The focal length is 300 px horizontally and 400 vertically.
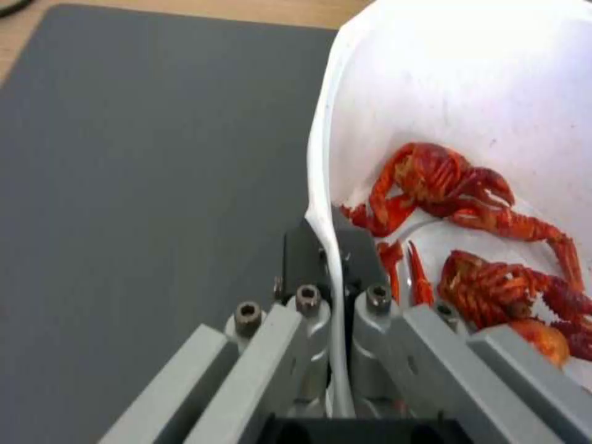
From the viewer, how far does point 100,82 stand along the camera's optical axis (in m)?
0.245

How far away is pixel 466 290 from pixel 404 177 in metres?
0.064

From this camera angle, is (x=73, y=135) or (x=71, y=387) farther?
(x=73, y=135)

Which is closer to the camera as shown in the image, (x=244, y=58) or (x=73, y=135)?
(x=73, y=135)

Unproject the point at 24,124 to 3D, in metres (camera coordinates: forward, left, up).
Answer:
(0.212, 0.195, 0.052)

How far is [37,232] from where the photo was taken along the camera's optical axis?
0.175 m

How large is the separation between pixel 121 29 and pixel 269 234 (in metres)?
0.226

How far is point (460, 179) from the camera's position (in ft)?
0.652

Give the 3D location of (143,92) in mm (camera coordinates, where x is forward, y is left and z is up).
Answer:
(247, 127, 80)

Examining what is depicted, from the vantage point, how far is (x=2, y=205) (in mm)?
180

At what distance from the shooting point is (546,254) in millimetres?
204

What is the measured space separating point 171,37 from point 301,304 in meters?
0.276

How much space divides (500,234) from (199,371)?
20.9 cm

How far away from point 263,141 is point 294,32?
140 mm

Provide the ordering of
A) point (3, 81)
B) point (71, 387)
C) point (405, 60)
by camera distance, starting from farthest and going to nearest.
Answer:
1. point (3, 81)
2. point (405, 60)
3. point (71, 387)

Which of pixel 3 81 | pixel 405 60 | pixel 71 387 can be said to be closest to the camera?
pixel 71 387

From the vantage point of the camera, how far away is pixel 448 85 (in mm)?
194

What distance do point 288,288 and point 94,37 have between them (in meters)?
0.289

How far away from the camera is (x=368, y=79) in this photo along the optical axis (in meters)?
0.175

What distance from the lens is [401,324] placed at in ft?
0.276

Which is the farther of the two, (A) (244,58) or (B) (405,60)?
(A) (244,58)

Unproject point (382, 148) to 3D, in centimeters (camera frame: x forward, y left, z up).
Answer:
(20.3, -5.8, 3.7)

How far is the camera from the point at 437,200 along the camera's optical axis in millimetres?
199
